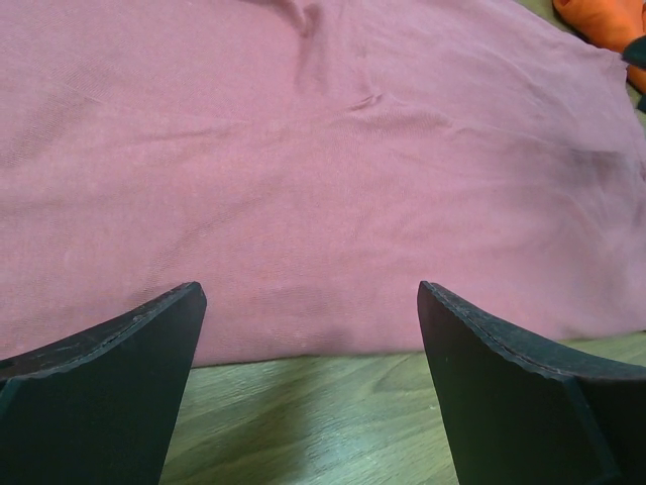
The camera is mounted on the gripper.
How far away along the pointing direction is the pink cloth at (306, 157) from the gripper fingertips (inches)? Answer in JSON.
Answer: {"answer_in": 3.2}
